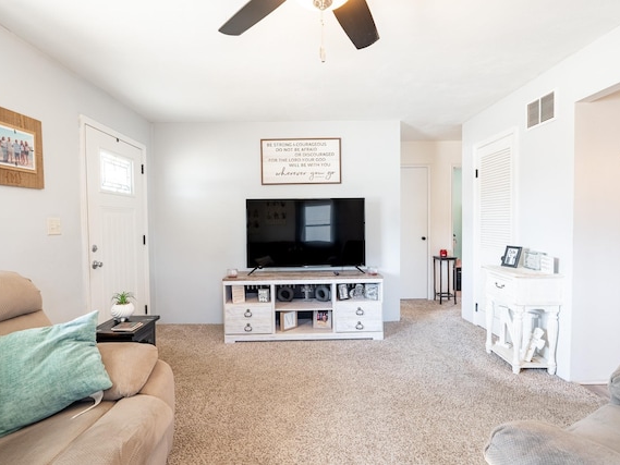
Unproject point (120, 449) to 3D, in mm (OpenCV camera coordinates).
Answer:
(-581, 663, 937)

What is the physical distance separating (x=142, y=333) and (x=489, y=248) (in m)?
3.23

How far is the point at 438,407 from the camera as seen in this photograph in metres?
1.97

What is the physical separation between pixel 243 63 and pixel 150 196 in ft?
6.60

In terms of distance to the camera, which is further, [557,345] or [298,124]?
[298,124]

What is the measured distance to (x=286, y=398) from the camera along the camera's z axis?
2075 mm

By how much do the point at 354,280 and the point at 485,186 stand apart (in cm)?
169

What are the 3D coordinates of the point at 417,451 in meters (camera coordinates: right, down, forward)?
(0.55, 1.12, 1.59)

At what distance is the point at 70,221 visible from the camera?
90.0 inches

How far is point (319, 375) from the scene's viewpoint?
2.39 m

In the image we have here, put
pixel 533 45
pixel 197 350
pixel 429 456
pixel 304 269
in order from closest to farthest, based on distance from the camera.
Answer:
pixel 429 456
pixel 533 45
pixel 197 350
pixel 304 269

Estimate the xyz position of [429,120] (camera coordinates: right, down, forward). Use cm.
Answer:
(138, -129, 360)

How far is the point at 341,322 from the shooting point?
122 inches

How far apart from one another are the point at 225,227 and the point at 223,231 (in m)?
0.05

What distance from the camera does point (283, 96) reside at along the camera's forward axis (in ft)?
9.34

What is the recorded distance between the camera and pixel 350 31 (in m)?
1.50

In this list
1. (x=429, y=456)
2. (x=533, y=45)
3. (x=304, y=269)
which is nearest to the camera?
(x=429, y=456)

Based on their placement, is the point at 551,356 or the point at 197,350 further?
the point at 197,350

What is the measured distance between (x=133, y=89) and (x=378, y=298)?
2964mm

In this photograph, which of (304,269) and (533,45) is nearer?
(533,45)

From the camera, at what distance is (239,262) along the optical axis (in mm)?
3578

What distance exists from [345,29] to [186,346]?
2.87 metres

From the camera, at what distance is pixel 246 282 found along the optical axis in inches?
119
